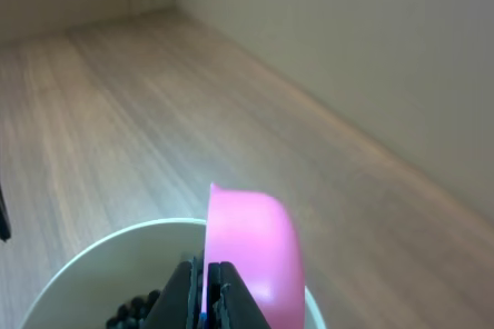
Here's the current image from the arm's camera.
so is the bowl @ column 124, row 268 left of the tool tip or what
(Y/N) Y
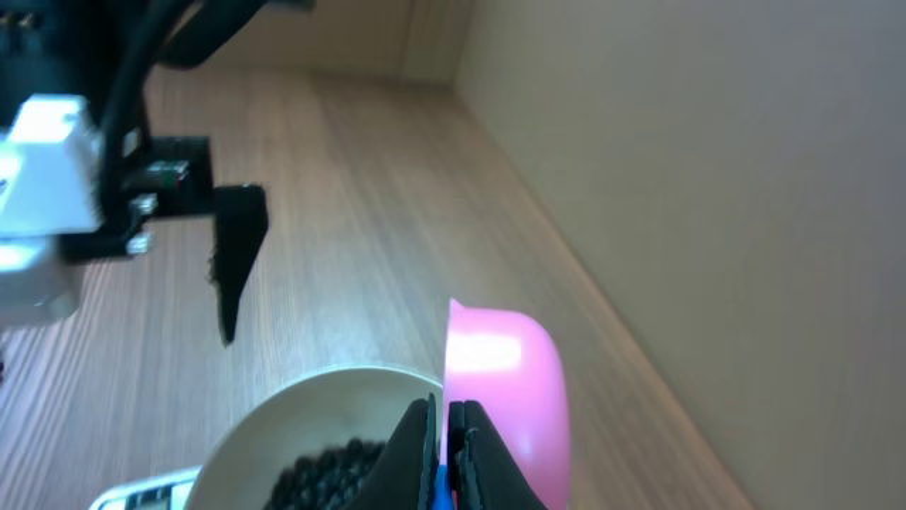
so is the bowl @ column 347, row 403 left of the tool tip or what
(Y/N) Y
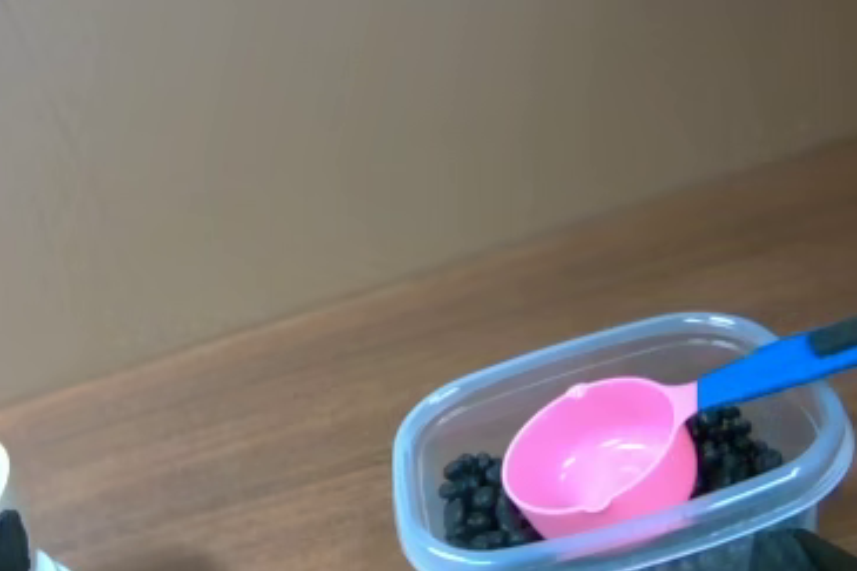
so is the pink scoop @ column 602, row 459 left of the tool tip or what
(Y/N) N
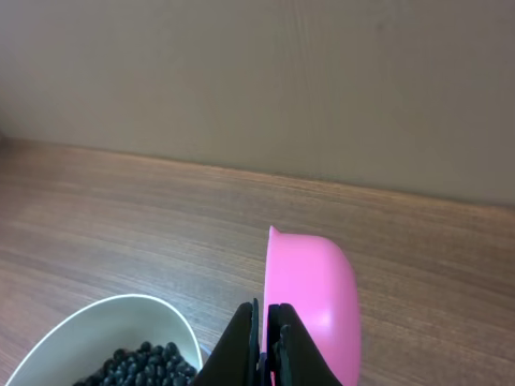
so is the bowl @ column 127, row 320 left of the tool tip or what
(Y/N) Y
